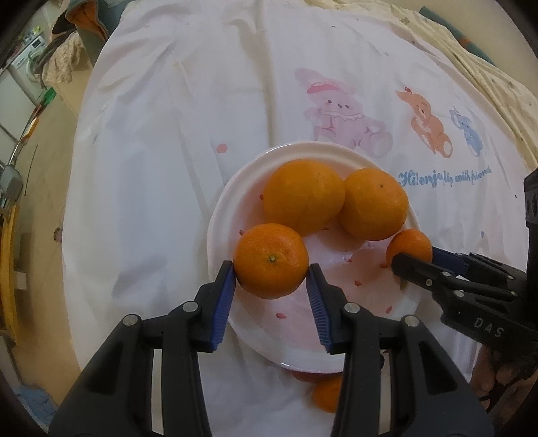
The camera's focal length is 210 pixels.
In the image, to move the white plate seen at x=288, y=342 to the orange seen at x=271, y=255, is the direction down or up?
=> Up.
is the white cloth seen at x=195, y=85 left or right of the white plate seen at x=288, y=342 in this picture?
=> Left.
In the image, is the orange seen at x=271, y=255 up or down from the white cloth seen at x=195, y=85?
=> Down.
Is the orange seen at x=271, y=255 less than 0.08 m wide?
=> Yep.
